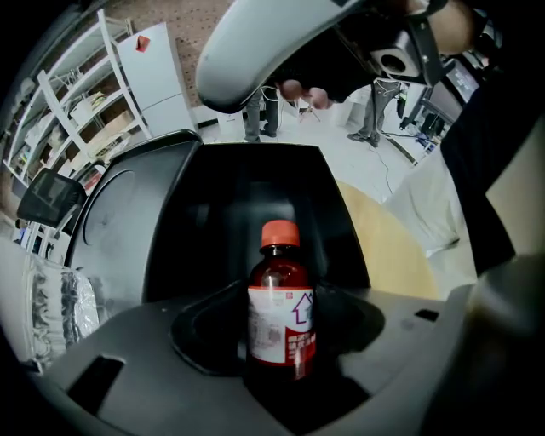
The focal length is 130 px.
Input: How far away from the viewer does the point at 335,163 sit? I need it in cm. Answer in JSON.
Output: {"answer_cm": 135.5}
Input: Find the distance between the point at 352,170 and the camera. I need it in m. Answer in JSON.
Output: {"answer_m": 1.318}
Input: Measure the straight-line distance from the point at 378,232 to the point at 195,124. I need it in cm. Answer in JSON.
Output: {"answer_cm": 221.5}
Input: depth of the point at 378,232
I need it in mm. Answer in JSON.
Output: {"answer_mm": 146}
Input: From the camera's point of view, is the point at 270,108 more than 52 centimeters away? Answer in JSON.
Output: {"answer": true}
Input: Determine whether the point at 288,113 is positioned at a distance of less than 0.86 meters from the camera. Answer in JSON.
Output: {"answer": false}
